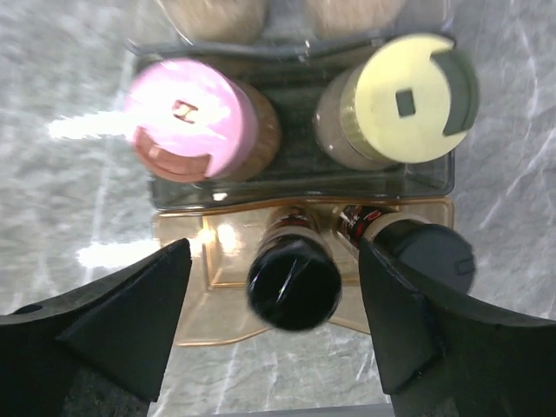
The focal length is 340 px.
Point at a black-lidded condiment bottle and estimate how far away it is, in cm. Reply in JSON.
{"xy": [294, 280], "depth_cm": 13.5}
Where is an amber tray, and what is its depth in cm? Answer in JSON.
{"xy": [195, 300], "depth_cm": 26.2}
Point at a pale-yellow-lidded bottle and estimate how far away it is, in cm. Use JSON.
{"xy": [404, 91], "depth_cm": 12.6}
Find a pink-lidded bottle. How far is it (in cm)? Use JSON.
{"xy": [192, 117], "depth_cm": 13.0}
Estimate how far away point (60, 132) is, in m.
0.243
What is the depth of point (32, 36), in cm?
23.3
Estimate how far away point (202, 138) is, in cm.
13.1
